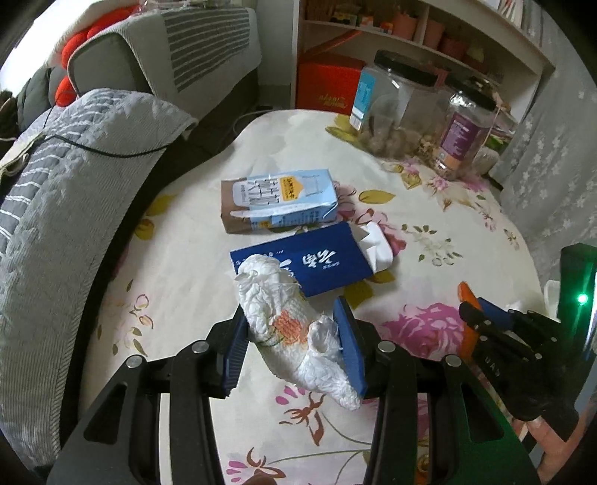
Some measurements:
Input: Need to know the nearer one: the spot at x=384, y=137 or the spot at x=320, y=409.
Output: the spot at x=320, y=409
Input: Need to know the nearer one: the spot at x=354, y=294 or the spot at x=389, y=188.
Output: the spot at x=354, y=294
Input: Need to know the nearer one: the spot at x=308, y=435 or the spot at x=236, y=194.
Output: the spot at x=308, y=435
Input: Work out how far the spot at x=260, y=429 is from the camera's viewpoint. (in cm)
Output: 13.9 centimeters
Input: How far is the spot at x=354, y=294 from the spot at x=320, y=409 (cm)?
Output: 10.8 centimeters
Input: Roughly how far is the spot at x=260, y=429 from the spot at x=308, y=435 in the actual scene (cm)?
Output: 3.8 centimeters
